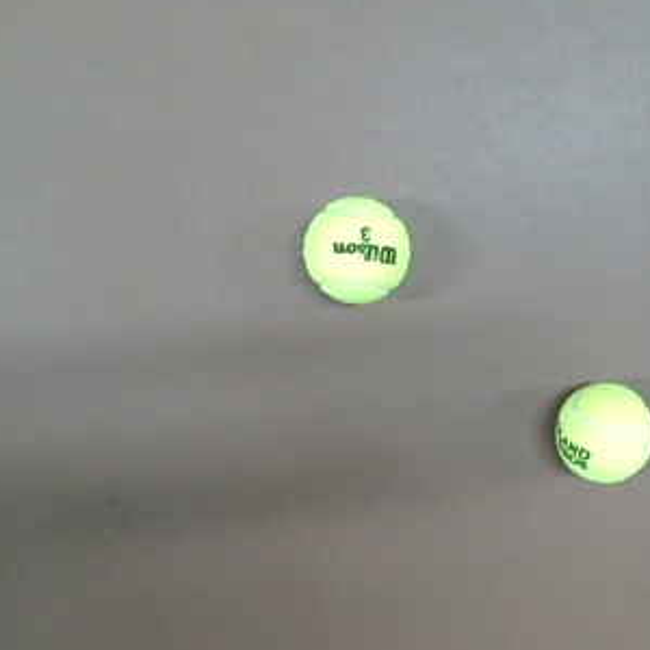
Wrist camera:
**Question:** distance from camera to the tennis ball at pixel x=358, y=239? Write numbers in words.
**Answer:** Fifty-two centimetres.

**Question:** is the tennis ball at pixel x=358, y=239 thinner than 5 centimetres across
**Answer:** No.

